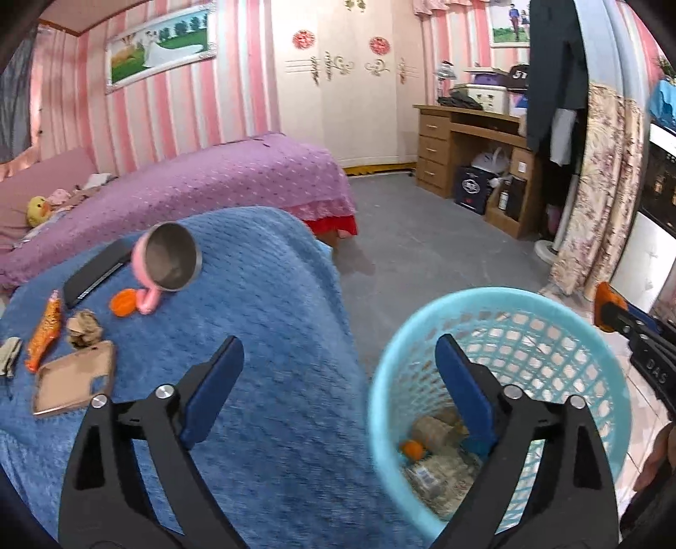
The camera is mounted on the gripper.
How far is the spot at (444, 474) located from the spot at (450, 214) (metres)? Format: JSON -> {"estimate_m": 1.65}
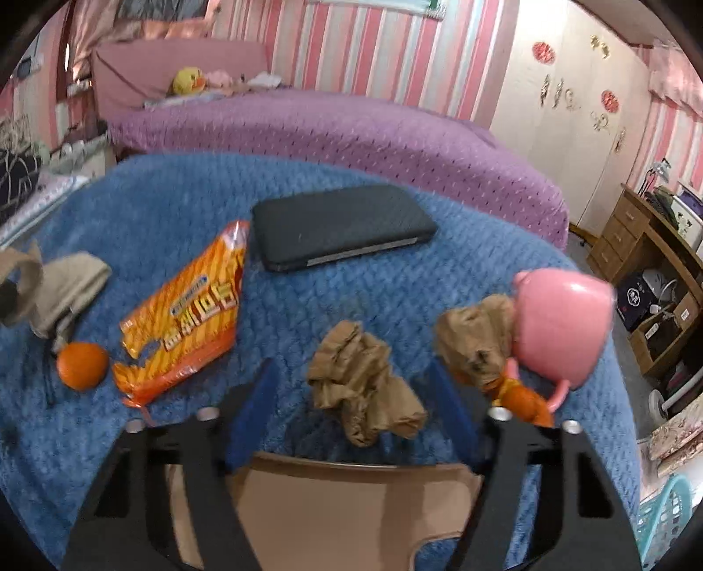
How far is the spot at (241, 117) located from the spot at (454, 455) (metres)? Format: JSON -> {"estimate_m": 1.06}
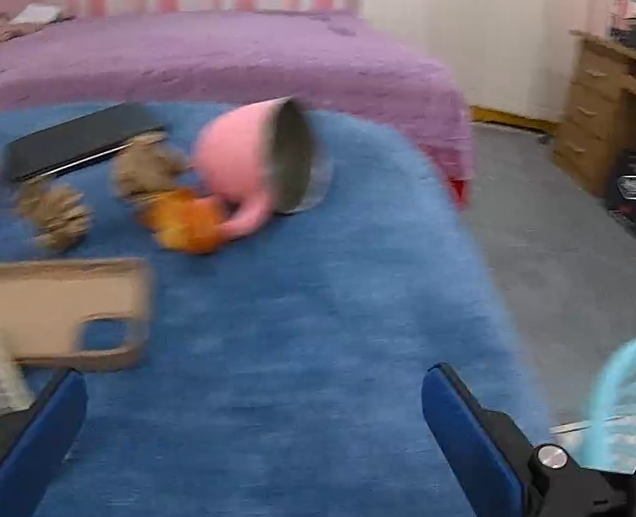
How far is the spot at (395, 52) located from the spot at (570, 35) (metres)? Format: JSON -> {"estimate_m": 1.99}
